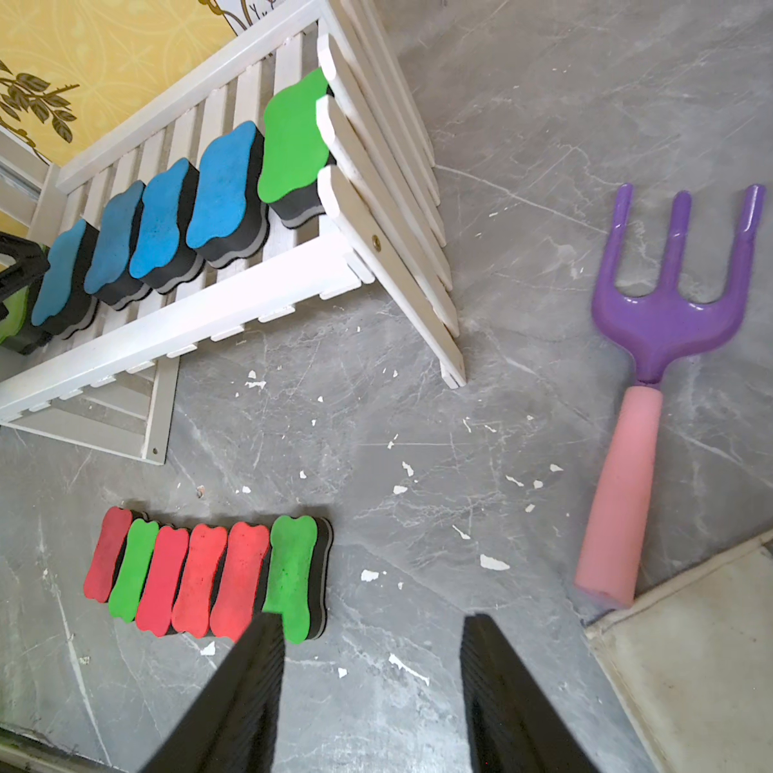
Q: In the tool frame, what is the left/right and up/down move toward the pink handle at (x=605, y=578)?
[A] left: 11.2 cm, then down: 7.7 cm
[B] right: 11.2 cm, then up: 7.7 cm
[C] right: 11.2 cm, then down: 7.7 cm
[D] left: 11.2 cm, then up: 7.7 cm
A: C
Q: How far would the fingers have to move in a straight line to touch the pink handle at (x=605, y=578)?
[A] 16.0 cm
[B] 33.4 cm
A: A
